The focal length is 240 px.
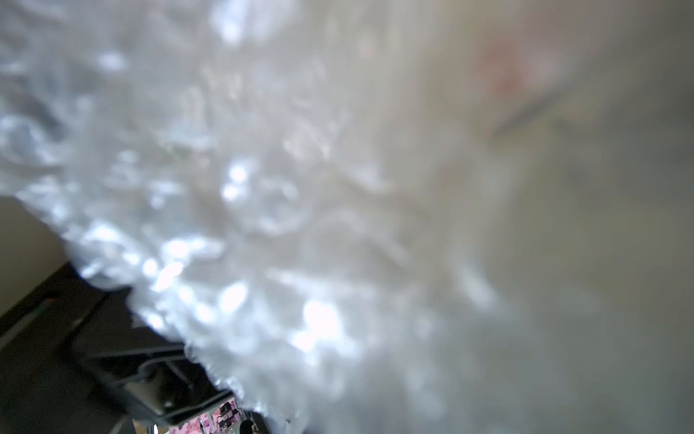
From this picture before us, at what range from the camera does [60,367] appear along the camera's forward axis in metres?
0.07

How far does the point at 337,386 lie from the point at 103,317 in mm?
76

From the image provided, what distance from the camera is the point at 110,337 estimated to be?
0.238 ft

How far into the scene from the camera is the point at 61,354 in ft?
0.22

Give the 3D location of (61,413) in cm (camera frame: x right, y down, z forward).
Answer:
(-8.2, 5.3, 7.0)

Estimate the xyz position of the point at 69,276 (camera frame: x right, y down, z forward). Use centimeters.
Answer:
(-9.5, 1.9, 8.4)

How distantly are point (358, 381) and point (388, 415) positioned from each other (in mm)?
10

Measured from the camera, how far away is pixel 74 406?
7.4cm

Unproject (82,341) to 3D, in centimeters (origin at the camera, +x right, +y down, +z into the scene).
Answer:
(-7.6, 3.4, 7.0)

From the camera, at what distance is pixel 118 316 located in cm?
7.7

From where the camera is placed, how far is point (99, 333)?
73 mm

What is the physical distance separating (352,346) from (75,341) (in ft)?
0.26

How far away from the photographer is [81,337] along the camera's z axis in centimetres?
7.1

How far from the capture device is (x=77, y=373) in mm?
72

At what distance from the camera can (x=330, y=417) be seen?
60 mm
